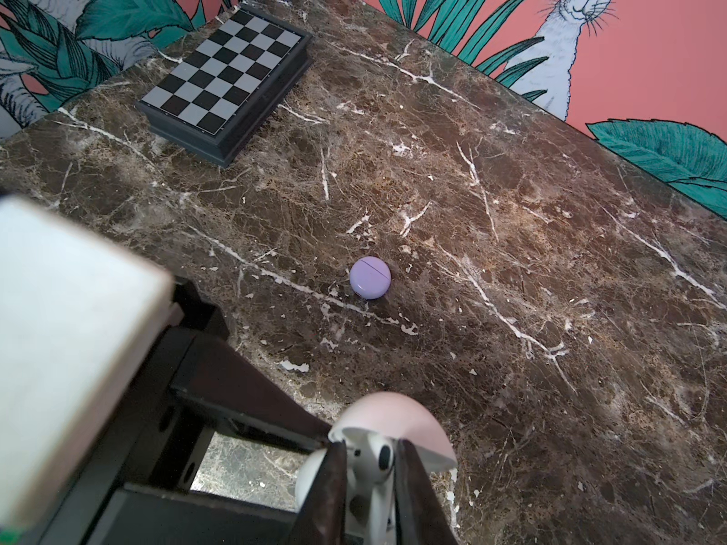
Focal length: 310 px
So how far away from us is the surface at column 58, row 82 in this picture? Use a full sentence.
The surface at column 58, row 82 is at a depth of 455 mm.
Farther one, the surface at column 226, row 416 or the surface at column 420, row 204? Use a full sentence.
Given the surface at column 226, row 416 and the surface at column 420, row 204, the farther one from the lens is the surface at column 420, row 204.
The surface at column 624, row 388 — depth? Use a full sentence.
The distance between the lens and the surface at column 624, row 388 is 360 mm.
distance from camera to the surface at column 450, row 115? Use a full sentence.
Along the camera's viewing axis, the surface at column 450, row 115 is 510 mm out.
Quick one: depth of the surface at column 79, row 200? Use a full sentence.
The surface at column 79, row 200 appears at a camera distance of 382 mm.
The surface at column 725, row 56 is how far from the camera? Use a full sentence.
Relative to the camera, the surface at column 725, row 56 sits at a depth of 410 mm.
